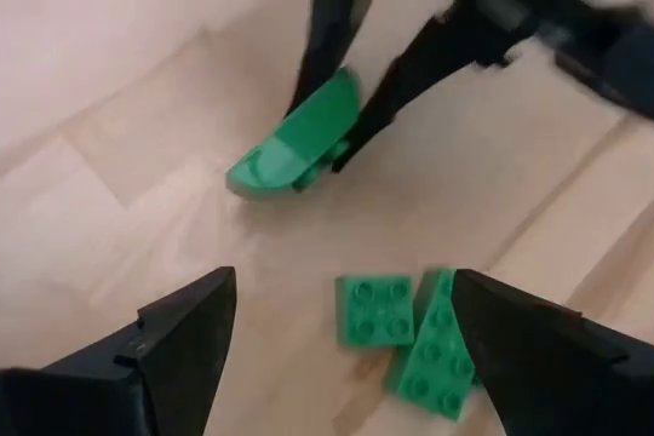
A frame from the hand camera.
How far does the green block seen at column 376, row 322 sit from the gripper fingertips? A rough figure will do. -> I'd put it at 7 cm.
